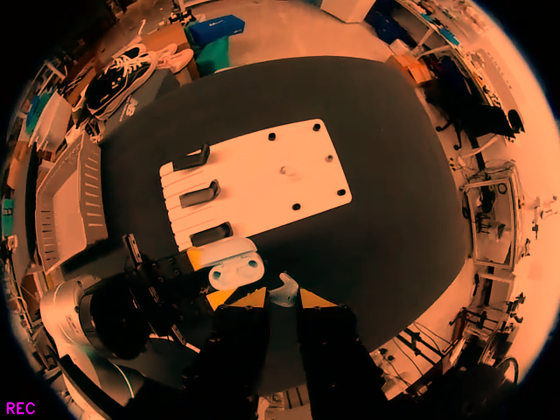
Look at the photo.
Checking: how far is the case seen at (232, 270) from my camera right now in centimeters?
about 14.8 centimeters

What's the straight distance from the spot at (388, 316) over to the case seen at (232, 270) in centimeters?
about 37.3 centimeters

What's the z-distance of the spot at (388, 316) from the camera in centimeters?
about 32.4 centimeters

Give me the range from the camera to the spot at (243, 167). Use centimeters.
about 27.6 centimeters

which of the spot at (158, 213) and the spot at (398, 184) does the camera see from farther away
the spot at (398, 184)

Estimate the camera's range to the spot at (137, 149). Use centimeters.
about 25.7 centimeters

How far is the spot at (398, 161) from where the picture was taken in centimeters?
about 32.4 centimeters

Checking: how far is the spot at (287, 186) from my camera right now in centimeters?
about 28.5 centimeters

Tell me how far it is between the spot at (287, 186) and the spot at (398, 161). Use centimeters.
about 24.8 centimeters

